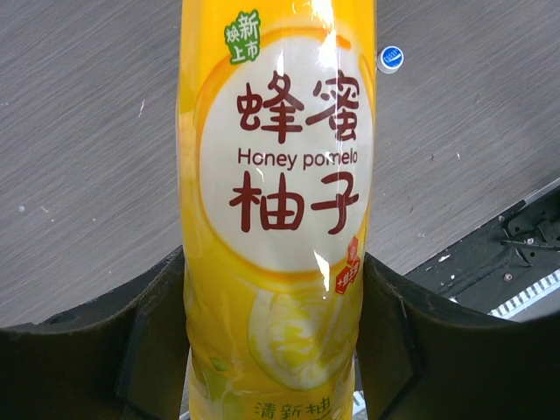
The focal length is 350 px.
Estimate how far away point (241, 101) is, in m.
0.075
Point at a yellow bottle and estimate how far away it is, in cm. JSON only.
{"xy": [276, 98], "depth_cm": 7.5}
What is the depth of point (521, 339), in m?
0.044
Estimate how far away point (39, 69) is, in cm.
44.1
